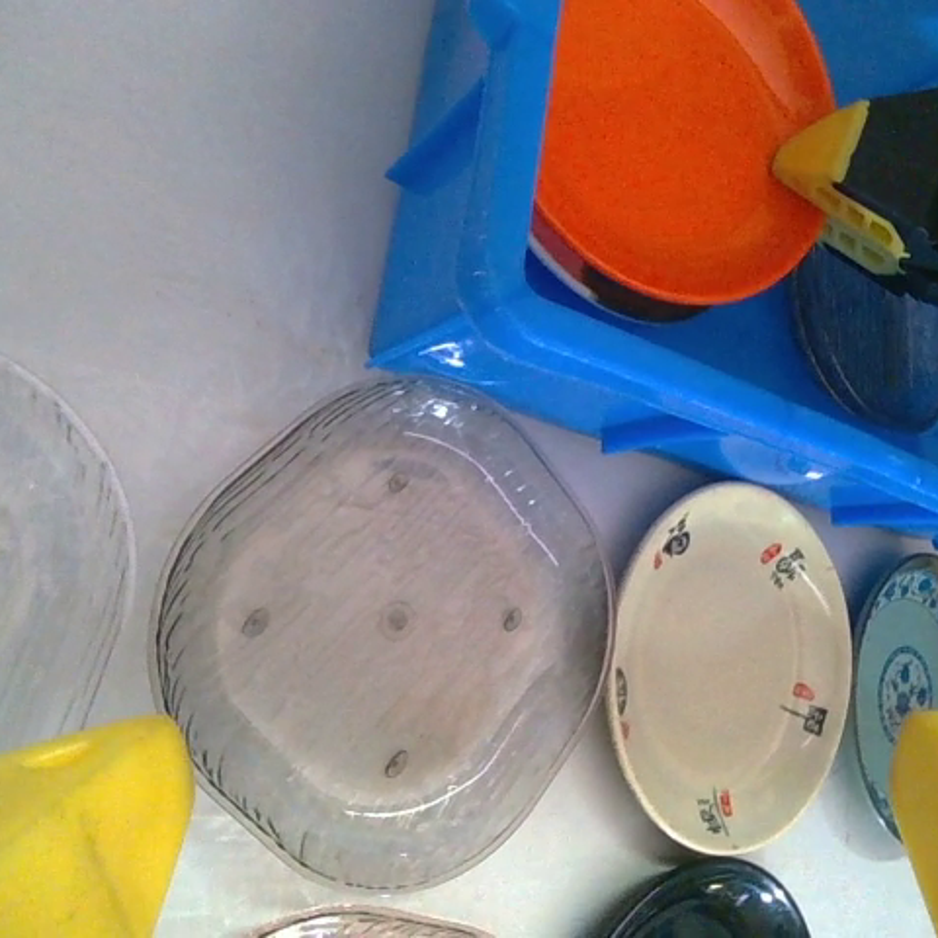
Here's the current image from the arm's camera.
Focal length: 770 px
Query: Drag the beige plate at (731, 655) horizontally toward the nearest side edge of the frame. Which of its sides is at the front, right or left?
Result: Right.
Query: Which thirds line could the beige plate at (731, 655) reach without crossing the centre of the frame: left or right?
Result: Right.
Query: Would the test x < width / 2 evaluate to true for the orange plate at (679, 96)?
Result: No.
